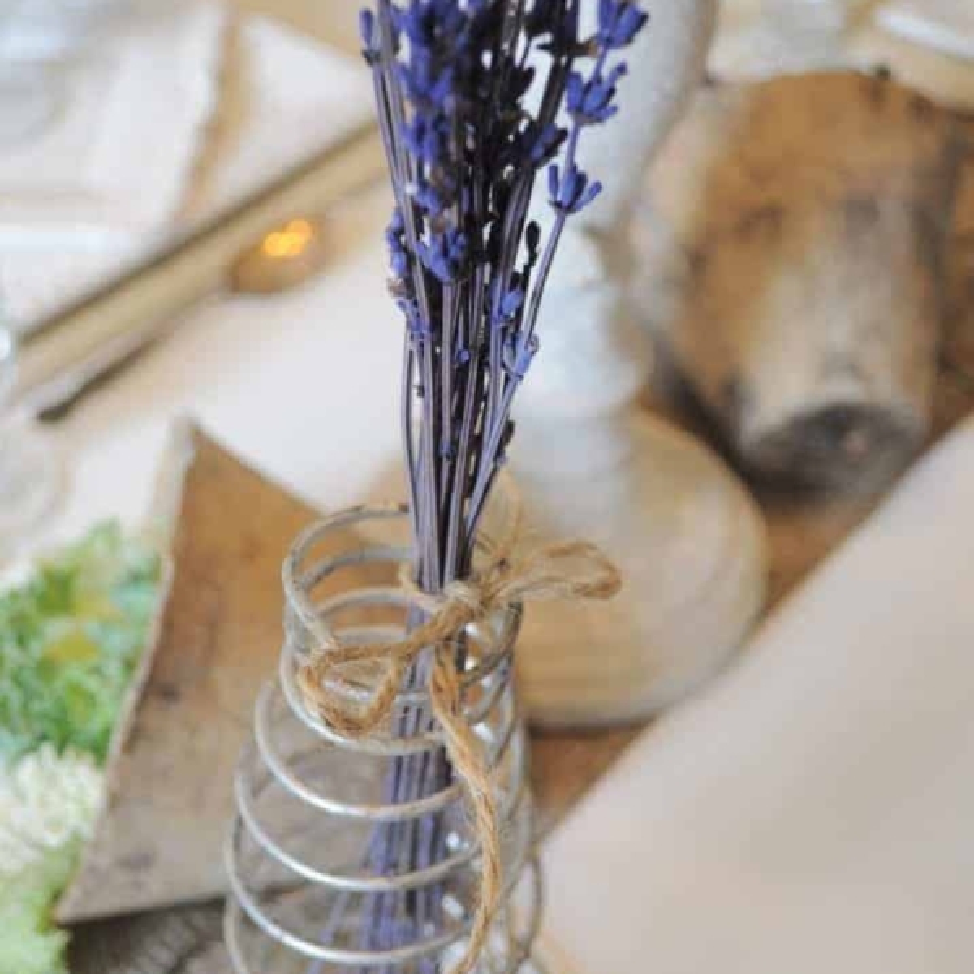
What distance separates the twine bow at pixel (447, 679) from the point at (835, 346)?
[a] 0.434m
[b] 0.143m
[c] 0.756m
[d] 0.249m
[d] 0.249m

What's the camera depth reading for the twine bow?
[a] 0.269m
[b] 0.444m
[b] 0.444m

Which has the larger distance to the camera, the point at (510, 132) or the point at (840, 249)?
[a] the point at (510, 132)
[b] the point at (840, 249)
[b] the point at (840, 249)

